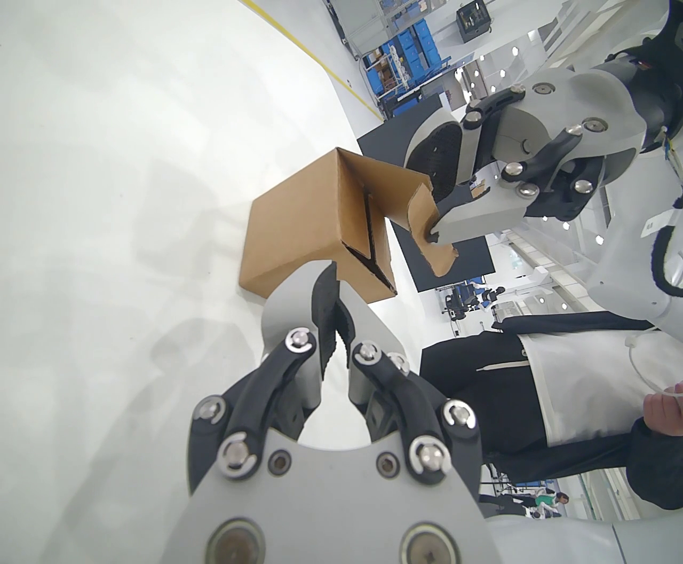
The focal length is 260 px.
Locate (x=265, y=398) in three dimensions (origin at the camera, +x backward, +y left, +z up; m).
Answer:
(-0.069, 0.018, -0.031)

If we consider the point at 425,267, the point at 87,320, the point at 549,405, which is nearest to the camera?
the point at 87,320

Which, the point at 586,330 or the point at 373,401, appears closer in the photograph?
the point at 373,401

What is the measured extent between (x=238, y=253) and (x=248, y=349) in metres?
0.068

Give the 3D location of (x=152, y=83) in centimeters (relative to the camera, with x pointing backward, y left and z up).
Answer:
(-15.8, 12.0, 13.4)

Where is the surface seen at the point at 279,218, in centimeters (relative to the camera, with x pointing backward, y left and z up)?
(-17.5, 3.7, 4.5)

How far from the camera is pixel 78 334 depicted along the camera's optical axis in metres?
0.095

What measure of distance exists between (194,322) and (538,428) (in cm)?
81.6

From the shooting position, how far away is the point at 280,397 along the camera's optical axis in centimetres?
7.3

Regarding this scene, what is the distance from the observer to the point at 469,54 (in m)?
5.593

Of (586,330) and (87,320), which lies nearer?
(87,320)

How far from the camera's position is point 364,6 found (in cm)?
424.4

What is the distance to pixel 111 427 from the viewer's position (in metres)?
0.095

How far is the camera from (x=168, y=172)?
0.500 ft

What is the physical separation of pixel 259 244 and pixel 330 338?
9.7 cm

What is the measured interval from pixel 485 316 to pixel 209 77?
7279mm

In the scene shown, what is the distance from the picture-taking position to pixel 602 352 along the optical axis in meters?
0.598

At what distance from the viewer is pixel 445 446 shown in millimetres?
62

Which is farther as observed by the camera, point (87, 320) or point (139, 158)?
point (139, 158)

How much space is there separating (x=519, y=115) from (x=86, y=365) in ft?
0.810

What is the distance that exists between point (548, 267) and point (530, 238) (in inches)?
39.59

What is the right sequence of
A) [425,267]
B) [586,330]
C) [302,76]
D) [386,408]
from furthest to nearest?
[425,267], [586,330], [302,76], [386,408]

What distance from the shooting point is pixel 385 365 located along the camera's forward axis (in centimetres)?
7.9
